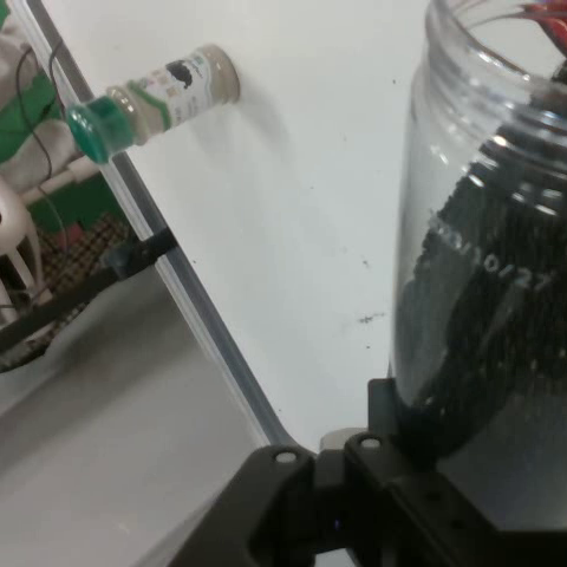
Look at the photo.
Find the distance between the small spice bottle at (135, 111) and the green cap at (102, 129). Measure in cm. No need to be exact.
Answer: 2 cm
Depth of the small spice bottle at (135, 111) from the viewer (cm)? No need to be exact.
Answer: 43 cm
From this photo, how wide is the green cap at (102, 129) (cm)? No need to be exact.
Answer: 3 cm
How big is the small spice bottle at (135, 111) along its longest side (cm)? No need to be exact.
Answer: 11 cm
